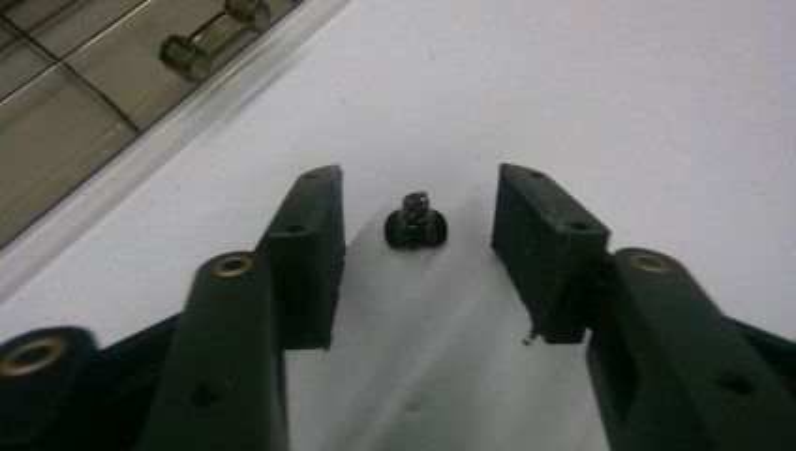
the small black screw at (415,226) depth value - 11 cm
